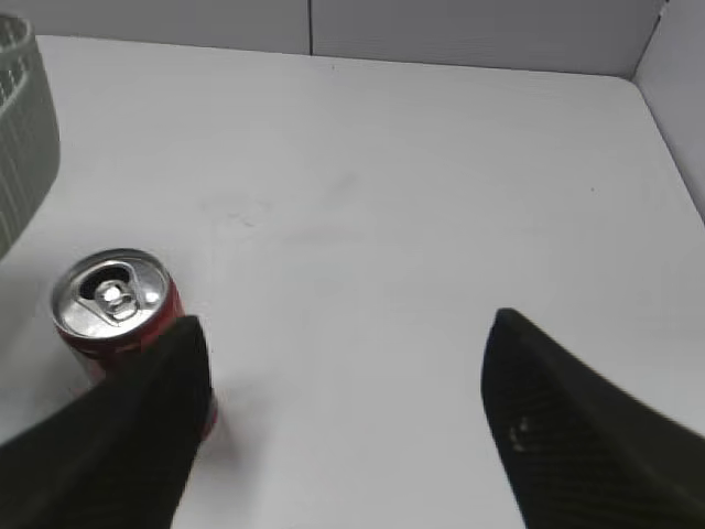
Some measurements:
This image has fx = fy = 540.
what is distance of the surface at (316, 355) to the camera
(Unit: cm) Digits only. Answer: 36.9
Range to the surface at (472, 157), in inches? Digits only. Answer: 20.3
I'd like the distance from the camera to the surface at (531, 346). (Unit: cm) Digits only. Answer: 10.1
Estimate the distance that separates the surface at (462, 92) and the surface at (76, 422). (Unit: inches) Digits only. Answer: 22.5
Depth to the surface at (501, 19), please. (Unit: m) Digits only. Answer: 0.612
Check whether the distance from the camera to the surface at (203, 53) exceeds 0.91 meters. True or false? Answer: false
